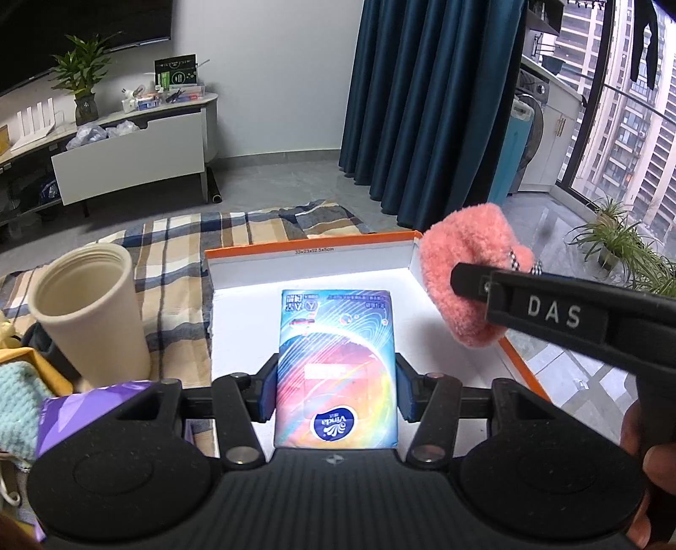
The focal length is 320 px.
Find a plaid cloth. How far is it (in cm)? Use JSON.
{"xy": [169, 254], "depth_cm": 34.6}
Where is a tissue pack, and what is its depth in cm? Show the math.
Pixel: (336, 360)
Endpoints: (277, 367), (395, 370)
Apparent span = sqrt((395 - 277)^2 + (370 - 367)^2) = 118 px
Real span: about 4.6 cm
Distance from the camera = focal length * real span / apparent span = 320 * 4.6 / 118 = 12.5 cm
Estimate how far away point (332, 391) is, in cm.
11.5
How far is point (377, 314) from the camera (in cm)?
13.0
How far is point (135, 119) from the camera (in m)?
0.830
